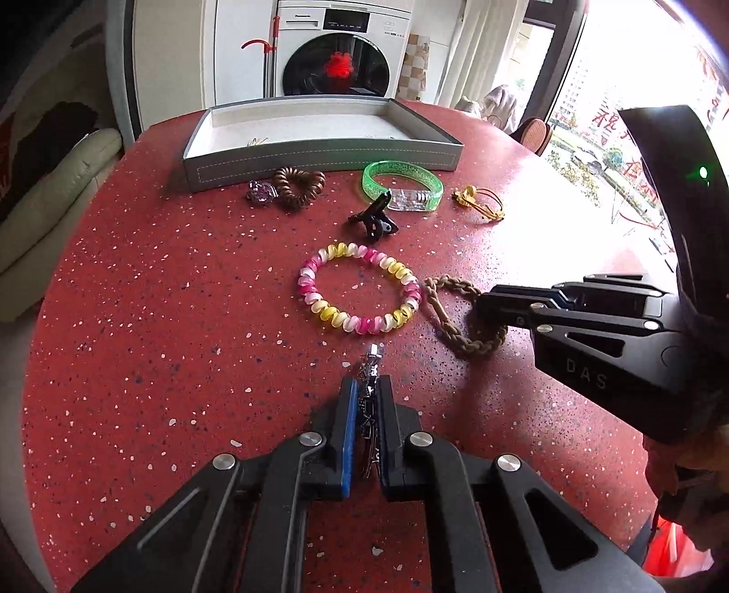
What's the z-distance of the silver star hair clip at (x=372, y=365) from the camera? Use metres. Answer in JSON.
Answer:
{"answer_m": 0.136}
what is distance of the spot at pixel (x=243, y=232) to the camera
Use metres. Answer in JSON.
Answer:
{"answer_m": 0.184}
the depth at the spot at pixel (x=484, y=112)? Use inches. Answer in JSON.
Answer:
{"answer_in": 30.7}
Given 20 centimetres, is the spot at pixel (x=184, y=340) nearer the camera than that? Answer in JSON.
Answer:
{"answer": true}
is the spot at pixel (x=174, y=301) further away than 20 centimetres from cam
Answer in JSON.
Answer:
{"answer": false}
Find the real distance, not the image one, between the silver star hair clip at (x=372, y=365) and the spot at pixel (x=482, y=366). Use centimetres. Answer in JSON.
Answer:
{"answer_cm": 6.6}
